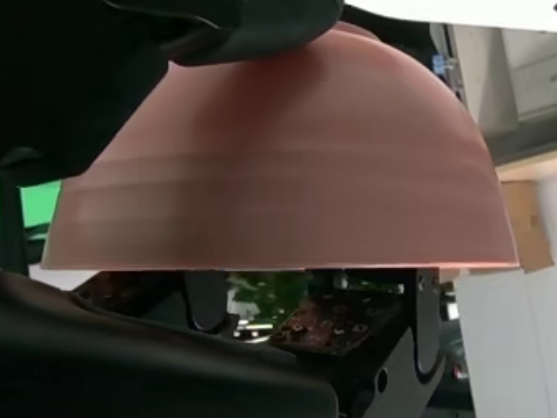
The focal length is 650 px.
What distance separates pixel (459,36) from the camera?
6.8ft.
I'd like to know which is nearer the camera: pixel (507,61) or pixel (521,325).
Pixel (507,61).
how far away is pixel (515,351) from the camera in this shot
7.6ft.
